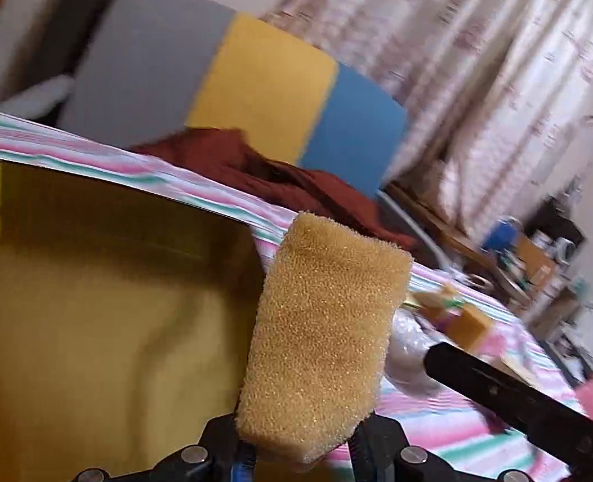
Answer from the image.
<question>Please report the distance between the lens and the yellow box seen at 29,308. (Unit: meters) Number only.</question>
<answer>0.18</answer>
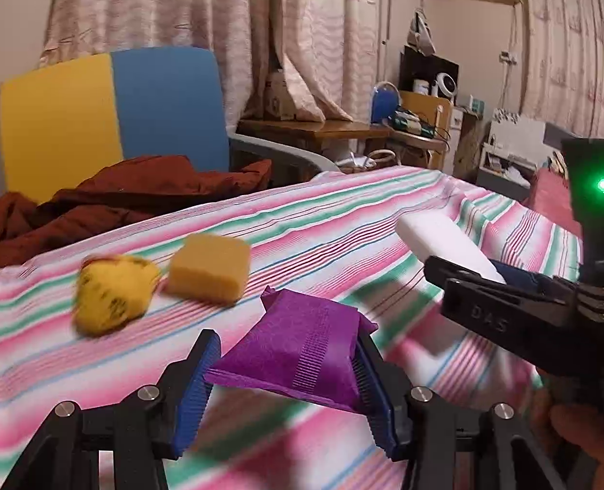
<question>Please report the distance between the lens and the yellow plush toy seen at 112,291. (Unit: meters) Number only.</question>
<answer>0.17</answer>
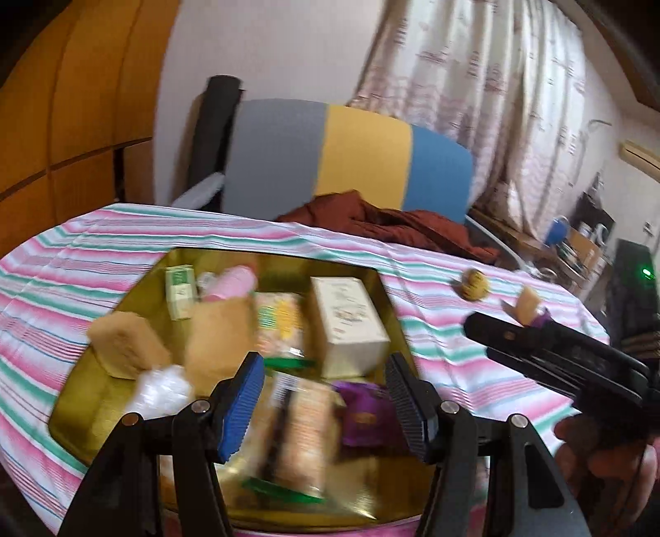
<question>Please report the distance between the lens and the purple packet seen at 365,413. (Unit: meters) Number only.</question>
<answer>0.17</answer>
